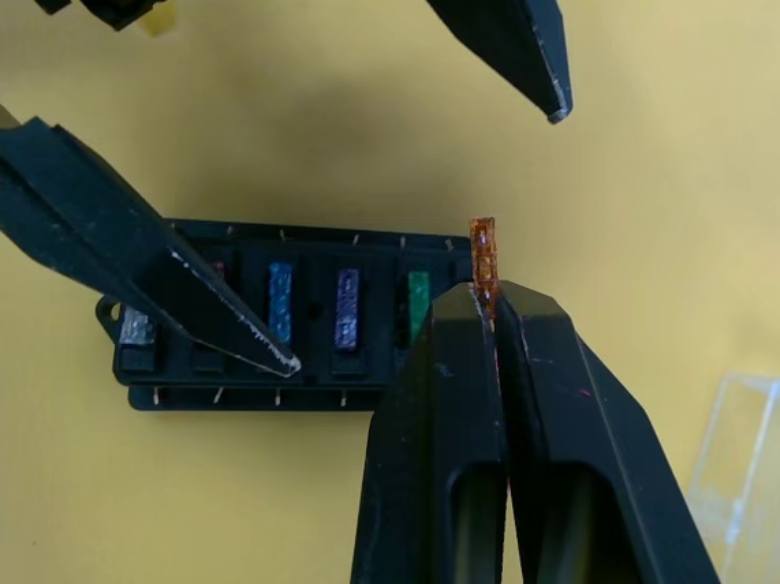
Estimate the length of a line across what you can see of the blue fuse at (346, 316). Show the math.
Physical size ≈ 2.1 cm
Edge pixels: (345, 351), (348, 269)
Size in pixels = sqrt((348 - 345)^2 + (351 - 269)^2) = 82 px
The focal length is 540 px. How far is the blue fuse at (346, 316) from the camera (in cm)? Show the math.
Depth = focal length * physical size / size in pixels = 540 * 2.1 / 82 = 13.8 cm
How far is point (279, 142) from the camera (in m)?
0.166
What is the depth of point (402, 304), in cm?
14.5
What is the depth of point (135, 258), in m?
0.087
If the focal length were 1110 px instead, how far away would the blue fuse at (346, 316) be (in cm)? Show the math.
Depth = focal length * physical size / size in pixels = 1110 * 2.1 / 82 = 28.4 cm
